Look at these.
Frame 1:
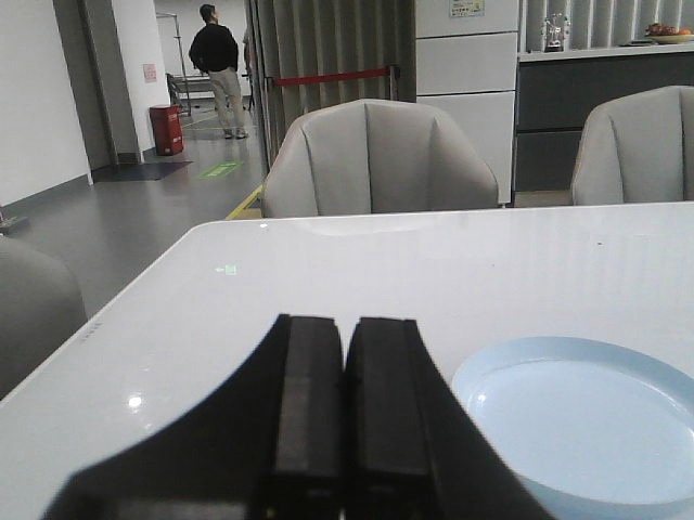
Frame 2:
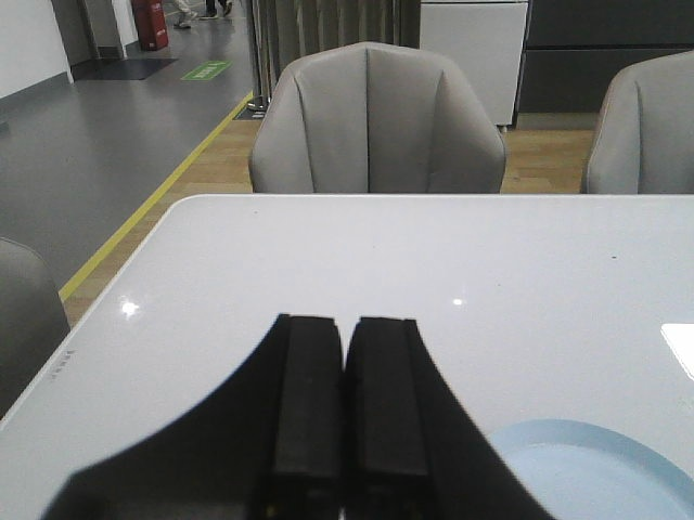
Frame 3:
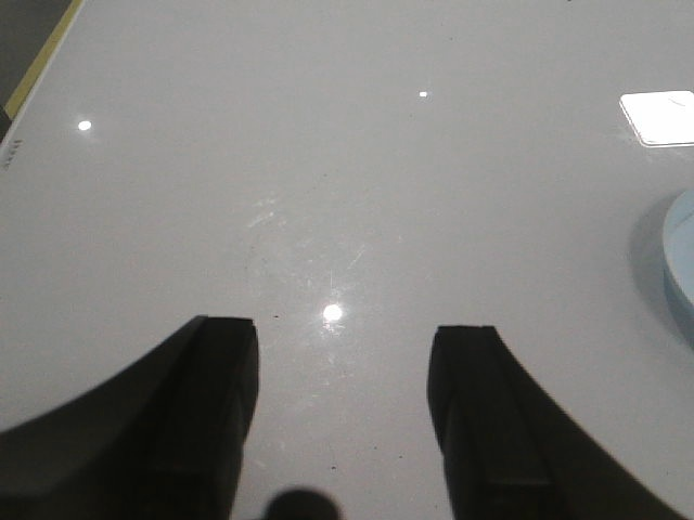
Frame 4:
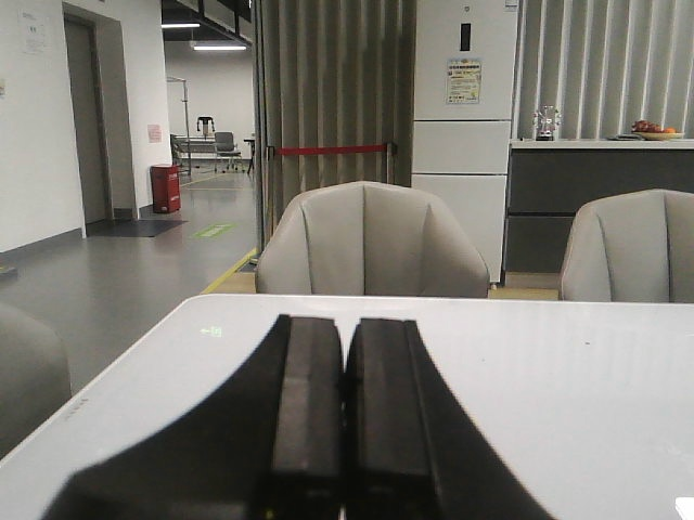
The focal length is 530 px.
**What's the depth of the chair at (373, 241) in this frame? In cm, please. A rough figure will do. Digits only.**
122

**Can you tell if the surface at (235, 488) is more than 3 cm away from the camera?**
yes

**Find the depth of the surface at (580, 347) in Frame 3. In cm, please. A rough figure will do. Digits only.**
36

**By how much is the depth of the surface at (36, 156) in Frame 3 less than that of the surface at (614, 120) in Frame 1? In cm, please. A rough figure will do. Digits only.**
52

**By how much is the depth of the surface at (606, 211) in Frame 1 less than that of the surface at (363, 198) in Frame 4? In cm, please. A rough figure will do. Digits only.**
39

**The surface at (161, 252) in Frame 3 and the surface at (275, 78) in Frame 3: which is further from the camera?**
surface at (275, 78) in Frame 3

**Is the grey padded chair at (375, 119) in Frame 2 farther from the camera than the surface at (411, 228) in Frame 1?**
yes

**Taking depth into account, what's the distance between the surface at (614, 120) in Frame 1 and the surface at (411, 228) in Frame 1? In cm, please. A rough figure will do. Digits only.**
50

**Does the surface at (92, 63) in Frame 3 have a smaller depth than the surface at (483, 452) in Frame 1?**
no

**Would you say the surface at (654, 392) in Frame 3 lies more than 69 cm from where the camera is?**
no

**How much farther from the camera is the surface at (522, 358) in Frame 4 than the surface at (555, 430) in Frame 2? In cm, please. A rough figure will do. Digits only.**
25

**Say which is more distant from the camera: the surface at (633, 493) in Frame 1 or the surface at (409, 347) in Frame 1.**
surface at (633, 493) in Frame 1

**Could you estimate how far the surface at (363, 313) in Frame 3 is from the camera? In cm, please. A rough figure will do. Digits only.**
38

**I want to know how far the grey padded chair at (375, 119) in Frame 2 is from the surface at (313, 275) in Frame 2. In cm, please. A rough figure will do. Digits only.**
53

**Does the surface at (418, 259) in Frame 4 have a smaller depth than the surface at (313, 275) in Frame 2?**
no

